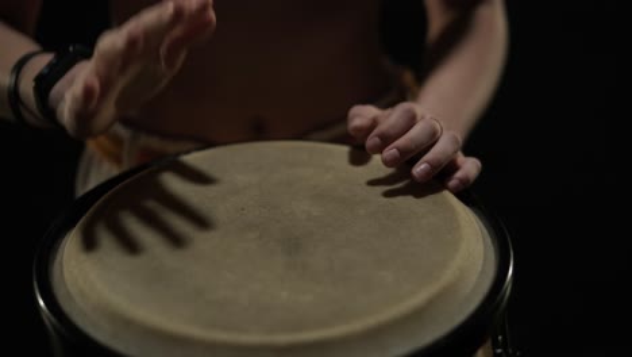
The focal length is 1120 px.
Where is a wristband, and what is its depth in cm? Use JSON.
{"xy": [16, 87], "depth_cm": 102.3}
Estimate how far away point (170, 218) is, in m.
0.871
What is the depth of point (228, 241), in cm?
84.5
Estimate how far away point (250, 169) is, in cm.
93.4
